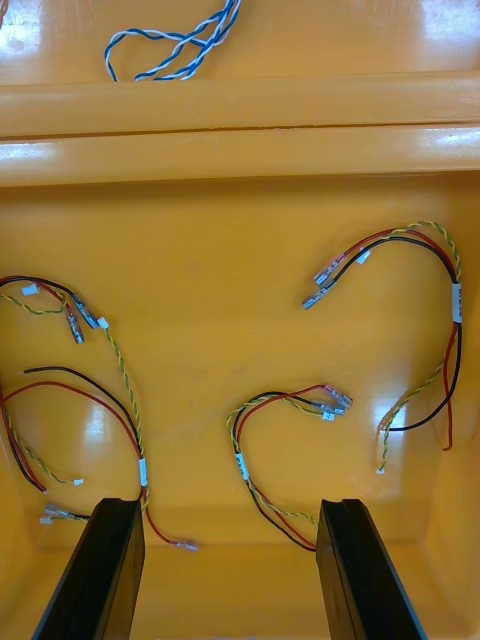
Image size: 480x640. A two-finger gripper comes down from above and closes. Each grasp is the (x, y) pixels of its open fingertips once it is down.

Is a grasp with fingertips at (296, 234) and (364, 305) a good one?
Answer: Yes

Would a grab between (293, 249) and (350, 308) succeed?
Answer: Yes

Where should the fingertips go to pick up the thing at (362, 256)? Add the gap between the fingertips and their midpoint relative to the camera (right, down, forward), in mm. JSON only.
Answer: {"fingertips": [[301, 241], [360, 295]], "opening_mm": 47, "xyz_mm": [55, -28, 216]}

